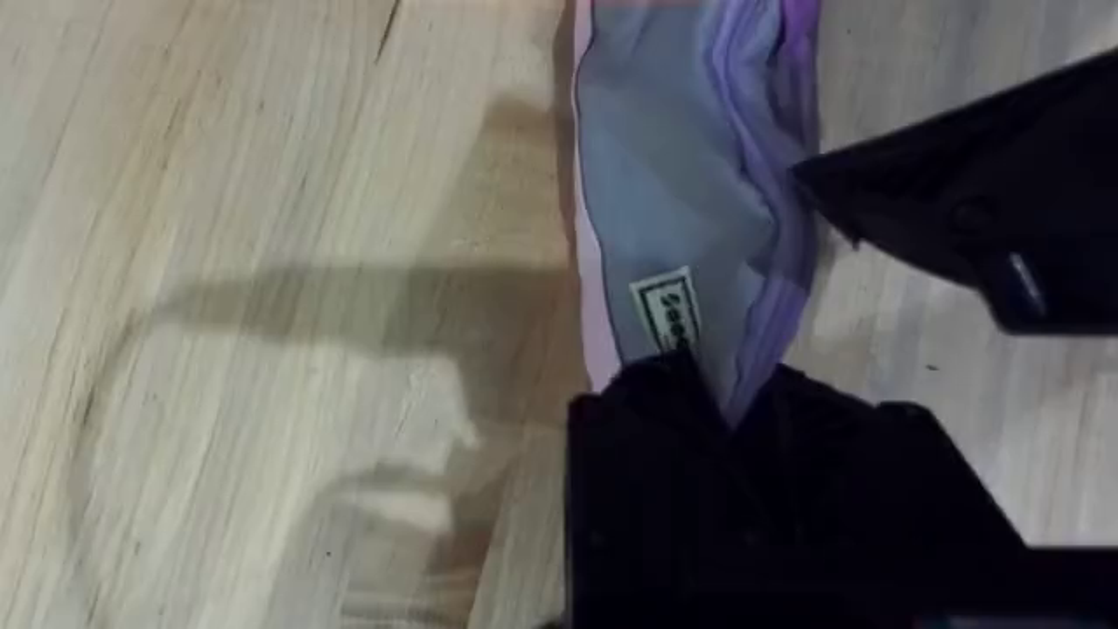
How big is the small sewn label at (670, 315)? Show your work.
Real span: about 2.2 cm
Opposite edges: (659, 276), (680, 347)
Span in pixels = sqrt((680 - 659)^2 + (347 - 276)^2) = 74 px
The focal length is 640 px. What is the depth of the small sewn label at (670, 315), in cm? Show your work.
Distance from the camera = focal length * real span / span in pixels = 640 * 2.2 / 74 = 19.0 cm
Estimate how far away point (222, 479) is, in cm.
22.4
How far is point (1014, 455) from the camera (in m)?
0.283
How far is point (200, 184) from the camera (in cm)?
22.9
